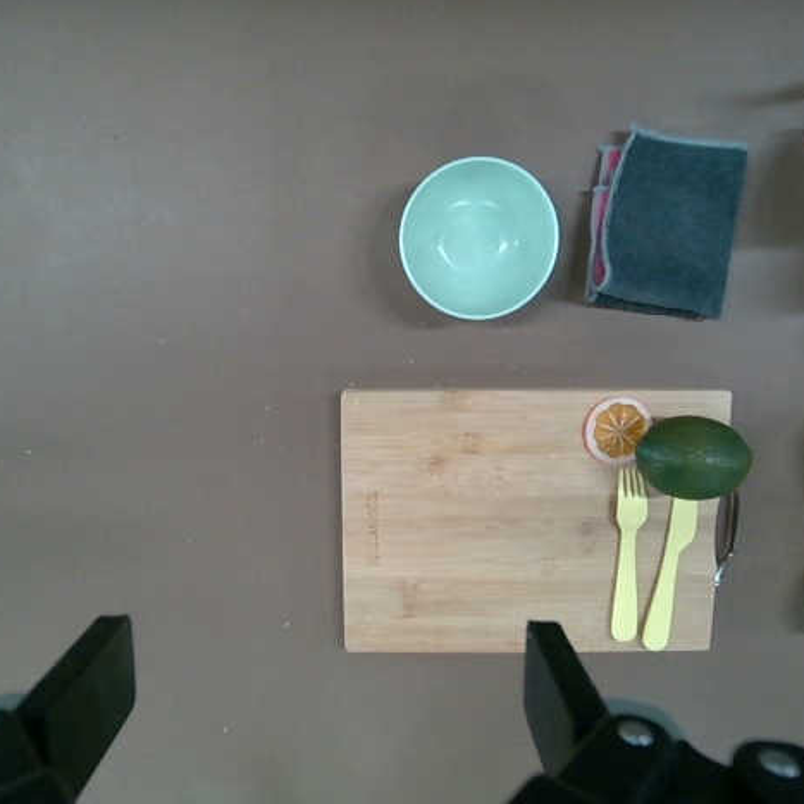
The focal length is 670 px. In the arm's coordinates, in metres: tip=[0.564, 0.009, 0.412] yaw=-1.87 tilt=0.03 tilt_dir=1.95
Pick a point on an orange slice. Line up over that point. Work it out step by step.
Orange slice: at (618, 420)
Spot straight below the gripper: (373, 399)
Error right in the image ≈ 0.205 m
Error up in the image ≈ -0.019 m
Image right, in the arm's axes = (cos(yaw), sin(yaw)) = (cos(-1.87), sin(-1.87)) = (-0.295, -0.956)
Image up, in the arm's axes = (-sin(yaw), cos(yaw)) = (0.956, -0.295)
Move = error right × image right + error up × image up = 0.205 × (-0.295, -0.956) + (-0.019) × (0.956, -0.295) = (-0.079, -0.190) m
Target = tip + move = (0.564, 0.009) + (-0.079, -0.190) = (0.485, -0.181) m
Distance to move = √((-0.079)² + (-0.190)²) = 0.206 m
Already lined up (within 0.02 m)? 0.206 ≥ 0.02, so no
